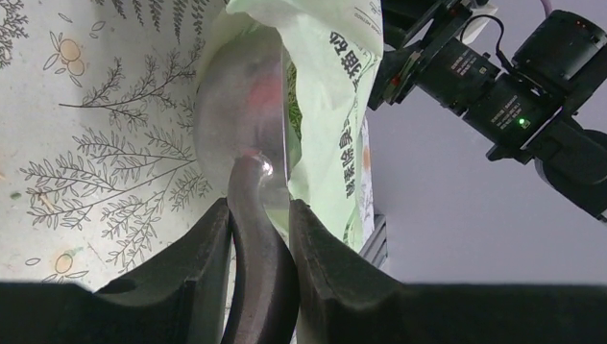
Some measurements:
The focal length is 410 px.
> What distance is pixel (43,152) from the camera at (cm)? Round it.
~16cm
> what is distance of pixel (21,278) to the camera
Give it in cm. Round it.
~15cm
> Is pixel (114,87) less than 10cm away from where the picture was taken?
No
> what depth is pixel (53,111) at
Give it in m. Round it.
~0.16m
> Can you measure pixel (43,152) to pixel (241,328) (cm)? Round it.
~12cm
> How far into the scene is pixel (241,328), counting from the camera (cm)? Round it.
~9cm
